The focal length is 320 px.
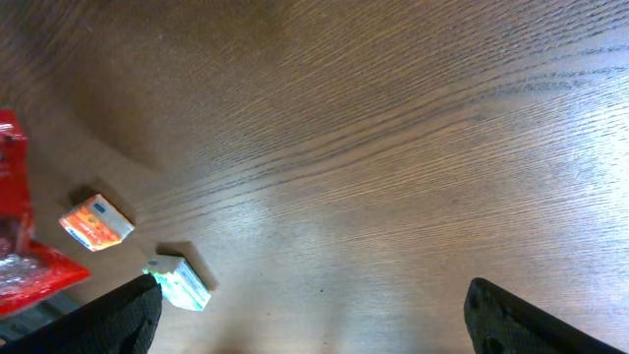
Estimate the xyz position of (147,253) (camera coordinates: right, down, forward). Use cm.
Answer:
(-20.3, 9.5, 39.4)

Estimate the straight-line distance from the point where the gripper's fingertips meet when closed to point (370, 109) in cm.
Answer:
13.3

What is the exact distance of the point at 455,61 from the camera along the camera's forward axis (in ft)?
0.55

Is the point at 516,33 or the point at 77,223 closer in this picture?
the point at 516,33

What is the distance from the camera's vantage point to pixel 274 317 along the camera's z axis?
1.308 feet

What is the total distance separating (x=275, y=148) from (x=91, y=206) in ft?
0.75

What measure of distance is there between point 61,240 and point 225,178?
34.2cm

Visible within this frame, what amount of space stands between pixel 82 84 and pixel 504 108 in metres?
0.30

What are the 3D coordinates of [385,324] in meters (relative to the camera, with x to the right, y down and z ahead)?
(0.079, 0.158, 0.337)

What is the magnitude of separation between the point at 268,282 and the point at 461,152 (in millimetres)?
249

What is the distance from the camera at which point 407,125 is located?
19.7cm

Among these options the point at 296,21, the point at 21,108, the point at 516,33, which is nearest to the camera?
the point at 516,33

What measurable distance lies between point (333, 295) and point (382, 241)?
4.13 inches

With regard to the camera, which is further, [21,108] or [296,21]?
[21,108]

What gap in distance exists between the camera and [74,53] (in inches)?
9.37

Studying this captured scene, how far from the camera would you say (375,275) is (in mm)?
293

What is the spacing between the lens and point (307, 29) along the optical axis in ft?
0.59

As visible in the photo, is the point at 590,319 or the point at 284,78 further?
the point at 590,319

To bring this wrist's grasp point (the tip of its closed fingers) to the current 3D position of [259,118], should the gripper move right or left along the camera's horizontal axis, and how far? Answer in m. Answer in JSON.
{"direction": "left", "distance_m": 0.036}

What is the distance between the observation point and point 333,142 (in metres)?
0.22

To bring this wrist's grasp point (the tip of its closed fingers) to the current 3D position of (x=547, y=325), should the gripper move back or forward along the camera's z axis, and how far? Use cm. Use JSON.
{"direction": "back", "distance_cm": 3.0}

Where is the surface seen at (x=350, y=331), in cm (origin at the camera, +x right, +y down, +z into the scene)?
(4.5, 17.9, 36.7)

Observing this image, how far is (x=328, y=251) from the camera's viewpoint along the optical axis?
0.956 feet

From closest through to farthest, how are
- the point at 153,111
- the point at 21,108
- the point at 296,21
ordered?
the point at 296,21, the point at 153,111, the point at 21,108

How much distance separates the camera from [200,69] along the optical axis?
214 mm

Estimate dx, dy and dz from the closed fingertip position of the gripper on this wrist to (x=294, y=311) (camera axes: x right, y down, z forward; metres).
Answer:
(-0.020, 0.124, 0.281)

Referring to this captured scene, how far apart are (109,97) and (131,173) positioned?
0.08 m
